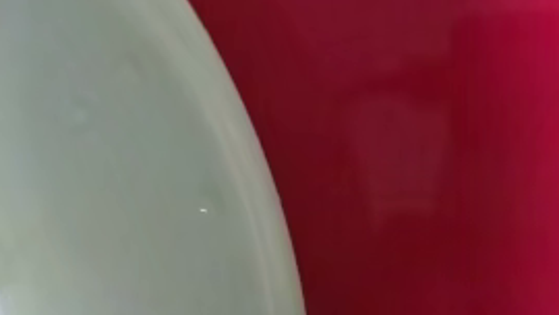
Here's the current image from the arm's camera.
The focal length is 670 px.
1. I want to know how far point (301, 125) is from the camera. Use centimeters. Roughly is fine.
11 centimeters
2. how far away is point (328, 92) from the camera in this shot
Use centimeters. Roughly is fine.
10 centimeters
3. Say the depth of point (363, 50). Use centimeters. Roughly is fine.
10 centimeters
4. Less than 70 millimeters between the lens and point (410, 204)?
no
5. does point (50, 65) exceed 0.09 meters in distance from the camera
yes
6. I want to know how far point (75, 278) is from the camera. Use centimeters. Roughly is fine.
12 centimeters
